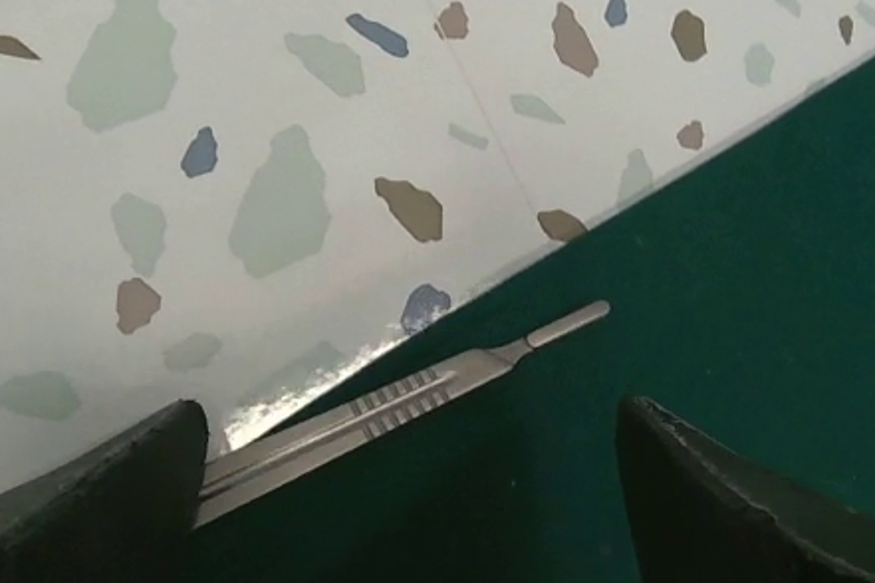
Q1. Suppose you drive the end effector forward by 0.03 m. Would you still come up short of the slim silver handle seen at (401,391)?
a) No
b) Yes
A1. a

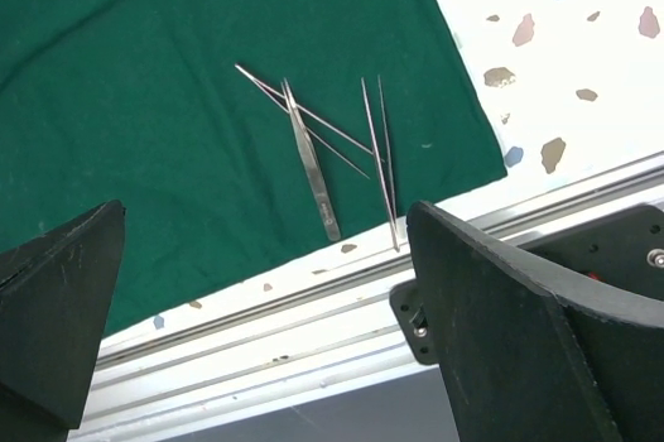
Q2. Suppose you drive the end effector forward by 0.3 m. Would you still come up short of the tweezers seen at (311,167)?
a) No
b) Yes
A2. a

